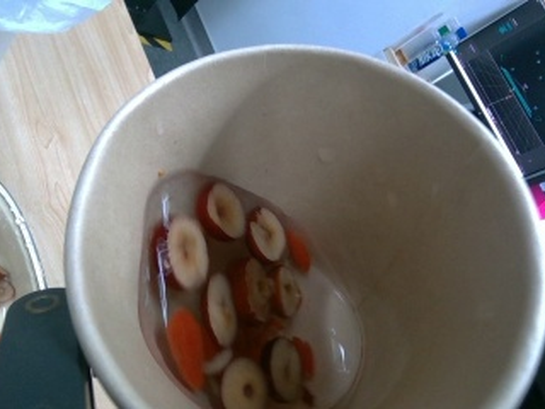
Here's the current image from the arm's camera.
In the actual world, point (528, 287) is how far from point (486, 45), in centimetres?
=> Just about 182.5 centimetres.
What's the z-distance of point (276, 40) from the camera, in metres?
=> Estimated at 1.559 metres.
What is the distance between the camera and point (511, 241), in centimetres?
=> 6.8 centimetres.
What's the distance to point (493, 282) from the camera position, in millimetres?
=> That's 70 millimetres.
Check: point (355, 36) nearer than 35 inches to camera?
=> nope
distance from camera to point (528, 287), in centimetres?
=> Maybe 6.2 centimetres.
